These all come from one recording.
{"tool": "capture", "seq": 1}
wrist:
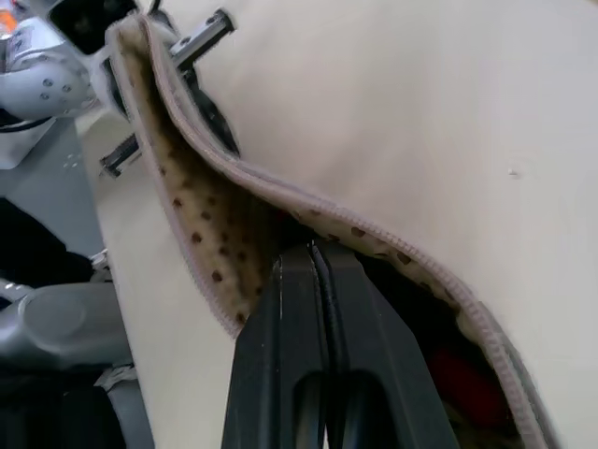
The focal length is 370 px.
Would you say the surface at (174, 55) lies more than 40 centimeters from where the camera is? No
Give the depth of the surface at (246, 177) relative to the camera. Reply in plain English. 10.1 centimeters from the camera.
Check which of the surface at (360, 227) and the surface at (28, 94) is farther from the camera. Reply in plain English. The surface at (28, 94) is the farther one.
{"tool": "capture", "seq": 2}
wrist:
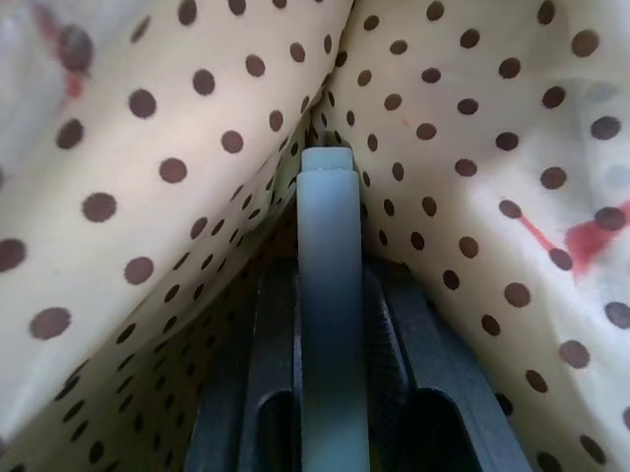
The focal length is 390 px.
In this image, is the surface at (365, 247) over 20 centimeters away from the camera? No
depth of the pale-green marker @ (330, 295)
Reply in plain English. About 8.5 centimeters.
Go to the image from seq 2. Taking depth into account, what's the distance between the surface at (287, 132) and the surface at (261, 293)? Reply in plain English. 3.7 centimeters or so.
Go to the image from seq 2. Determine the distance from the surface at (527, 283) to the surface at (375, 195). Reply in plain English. It comes to 3.5 centimeters.
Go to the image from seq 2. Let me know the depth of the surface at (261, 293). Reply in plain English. It's about 7.2 centimeters away.
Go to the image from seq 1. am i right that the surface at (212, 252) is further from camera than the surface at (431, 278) Yes
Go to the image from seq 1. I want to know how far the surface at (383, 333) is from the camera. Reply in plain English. About 6.2 centimeters from the camera.
